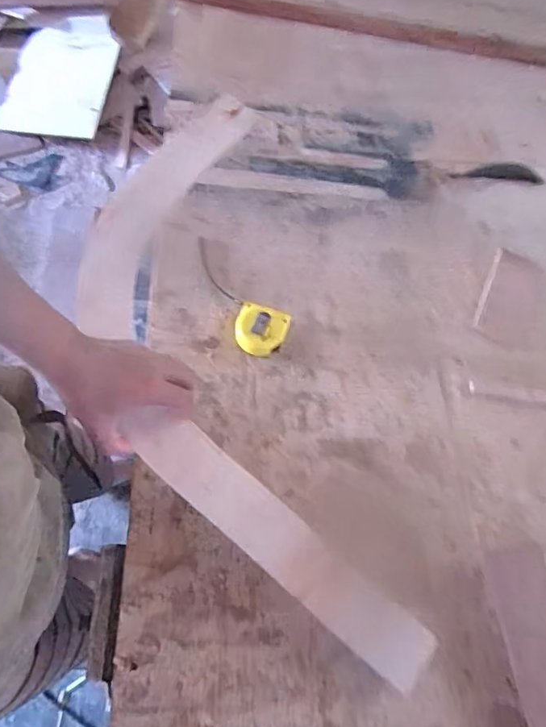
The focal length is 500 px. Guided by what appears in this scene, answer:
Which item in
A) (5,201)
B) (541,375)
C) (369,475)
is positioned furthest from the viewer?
(5,201)

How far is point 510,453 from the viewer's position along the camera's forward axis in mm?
643

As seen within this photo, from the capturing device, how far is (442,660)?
0.537m

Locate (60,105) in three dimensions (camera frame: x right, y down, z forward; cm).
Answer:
(-76.8, -93.2, 171.3)

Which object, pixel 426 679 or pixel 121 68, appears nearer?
pixel 426 679

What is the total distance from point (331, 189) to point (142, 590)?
0.627 meters

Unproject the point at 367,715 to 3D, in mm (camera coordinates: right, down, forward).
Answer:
(92, 344, 522)

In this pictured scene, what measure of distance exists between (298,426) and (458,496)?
206 millimetres

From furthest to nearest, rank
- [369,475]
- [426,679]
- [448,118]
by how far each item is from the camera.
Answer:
[448,118], [369,475], [426,679]

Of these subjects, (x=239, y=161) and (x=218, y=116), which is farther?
(x=239, y=161)

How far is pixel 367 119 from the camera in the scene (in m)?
0.847

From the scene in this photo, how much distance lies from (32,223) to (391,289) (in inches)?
53.25

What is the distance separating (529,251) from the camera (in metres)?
0.778

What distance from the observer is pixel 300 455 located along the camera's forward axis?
620 mm

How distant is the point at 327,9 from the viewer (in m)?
0.944

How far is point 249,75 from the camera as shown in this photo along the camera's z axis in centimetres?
89.6

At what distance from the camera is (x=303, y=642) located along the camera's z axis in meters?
0.541

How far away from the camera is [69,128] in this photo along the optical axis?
1.724m

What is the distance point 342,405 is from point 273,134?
48.4cm

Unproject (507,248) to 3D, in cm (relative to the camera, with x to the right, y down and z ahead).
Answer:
(36.5, -18.2, 77.7)

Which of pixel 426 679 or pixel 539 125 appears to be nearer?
pixel 426 679

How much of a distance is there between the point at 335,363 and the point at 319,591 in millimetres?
280

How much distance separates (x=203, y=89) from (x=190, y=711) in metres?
0.926
